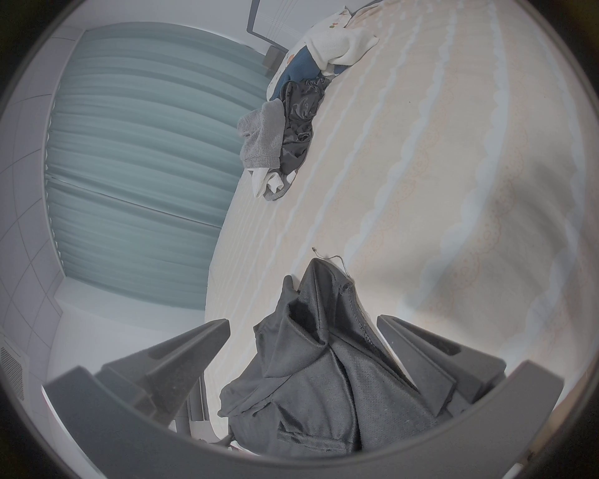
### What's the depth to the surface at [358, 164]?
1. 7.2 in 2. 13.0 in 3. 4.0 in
1

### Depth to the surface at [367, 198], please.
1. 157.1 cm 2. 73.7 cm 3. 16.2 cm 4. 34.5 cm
3

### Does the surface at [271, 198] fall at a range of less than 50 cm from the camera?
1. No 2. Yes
2

